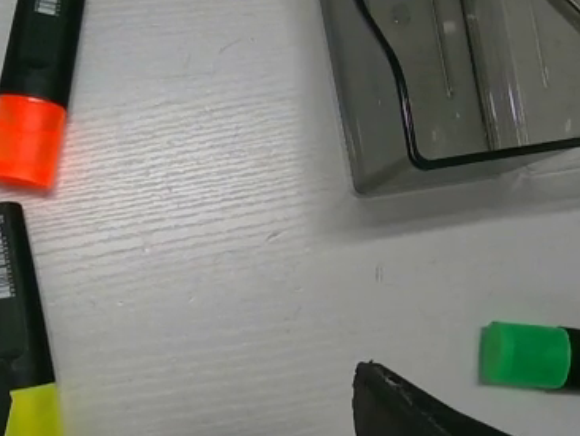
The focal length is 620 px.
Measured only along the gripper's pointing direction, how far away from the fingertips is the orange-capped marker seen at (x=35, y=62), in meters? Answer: 0.143 m.
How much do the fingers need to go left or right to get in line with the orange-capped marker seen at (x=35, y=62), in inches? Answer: Best guess: 2.3 in left.
